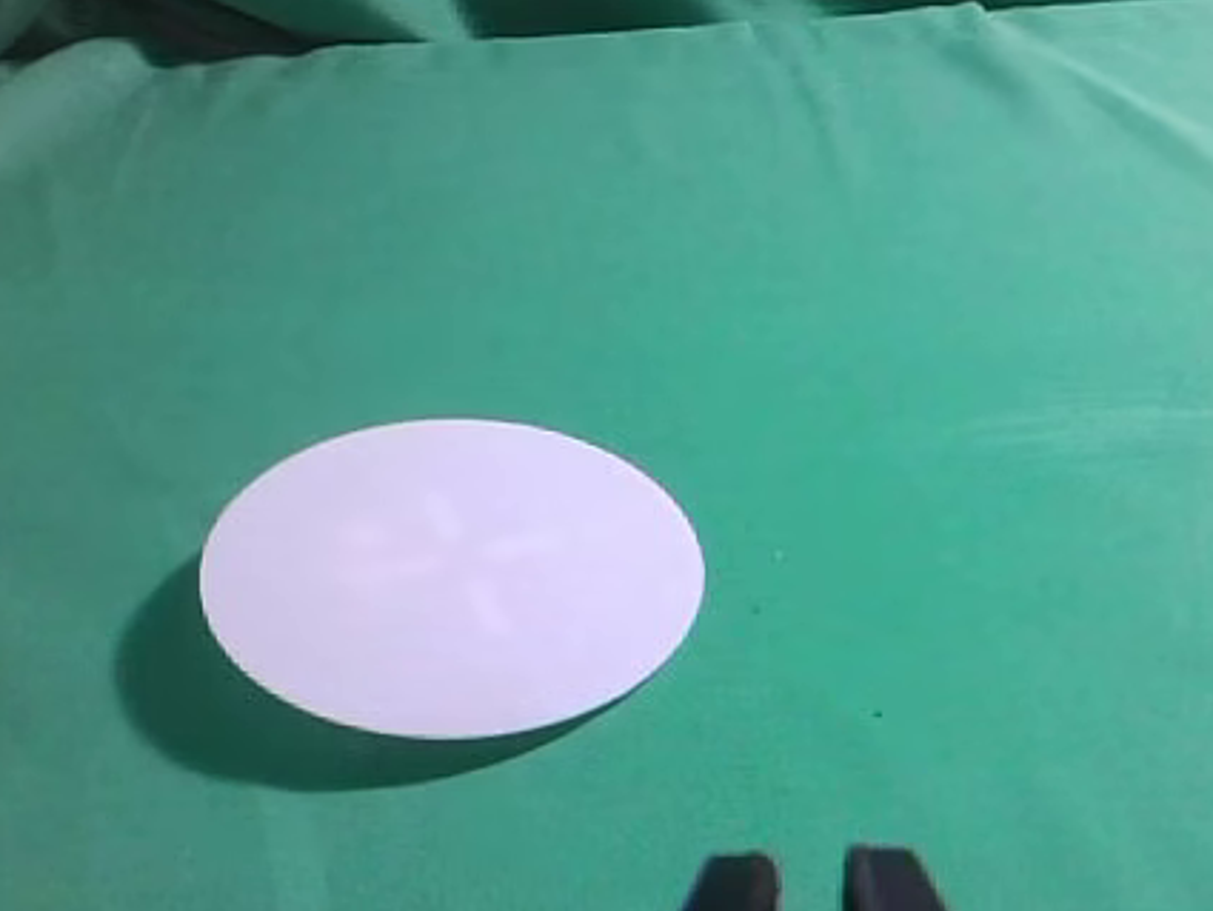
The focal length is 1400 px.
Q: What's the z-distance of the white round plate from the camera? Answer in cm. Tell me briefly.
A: That's 33.8 centimeters.
